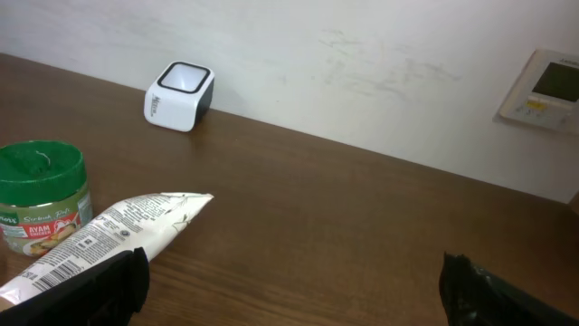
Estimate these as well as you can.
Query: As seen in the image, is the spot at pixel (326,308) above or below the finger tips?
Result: In the image, the spot at pixel (326,308) is below the finger tips.
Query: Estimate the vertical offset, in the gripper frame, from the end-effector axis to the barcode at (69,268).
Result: It's 0.085 meters down.
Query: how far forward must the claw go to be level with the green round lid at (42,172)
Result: Around 0.134 meters to go.
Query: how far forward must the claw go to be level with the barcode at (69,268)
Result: Around 0.085 meters to go.
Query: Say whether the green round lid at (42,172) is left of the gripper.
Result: yes
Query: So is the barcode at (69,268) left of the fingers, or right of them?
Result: left
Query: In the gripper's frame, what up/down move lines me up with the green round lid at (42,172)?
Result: Shift 0.033 meters down.
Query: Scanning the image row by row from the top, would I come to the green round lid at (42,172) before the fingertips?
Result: Yes.
